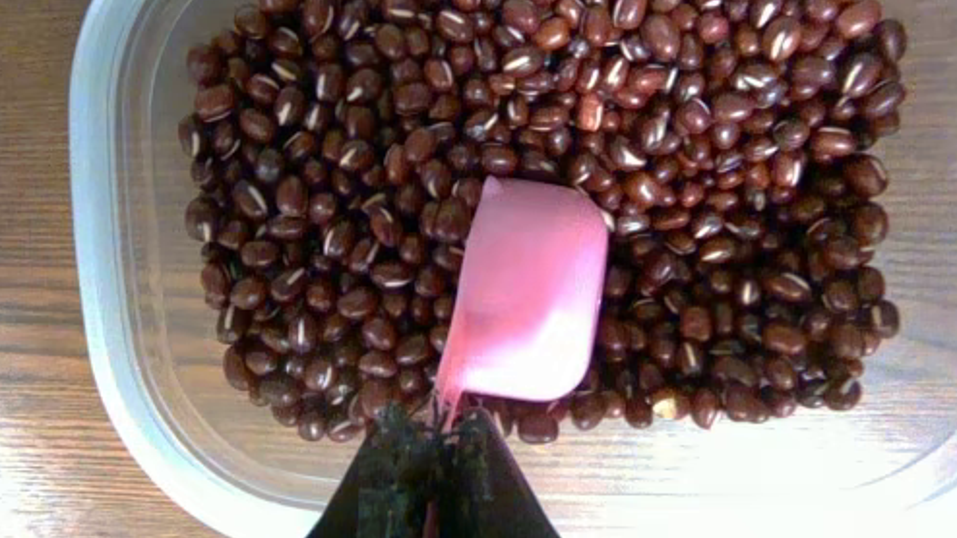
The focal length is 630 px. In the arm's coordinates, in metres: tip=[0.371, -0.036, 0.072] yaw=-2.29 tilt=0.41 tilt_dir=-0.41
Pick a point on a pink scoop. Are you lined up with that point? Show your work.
Pink scoop: pixel (518, 347)
Where the gripper would land: (484, 323)
Error right in the picture ≈ 0.011 m
Error up in the picture ≈ 0.012 m, after correcting for the viewing angle (in raw pixels, the point is below the landing spot)
Picture right, in the arm's axes = (cos(yaw), sin(yaw)) = (cos(-2.29), sin(-2.29)) = (-0.659, -0.752)
Picture up, in the arm's axes = (-sin(yaw), cos(yaw)) = (0.752, -0.659)
Move = error right × picture right + error up × picture up = 0.011 × (-0.659, -0.752) + 0.012 × (0.752, -0.659) = (0.002, -0.016) m
Goal = tip + move = (0.371, -0.036) + (0.002, -0.016) = (0.373, -0.052) m
Distance to move = √(0.002² + (-0.016)²) = 0.016 m
Lined up (within 0.02 m)? 0.016 < 0.02, so yes
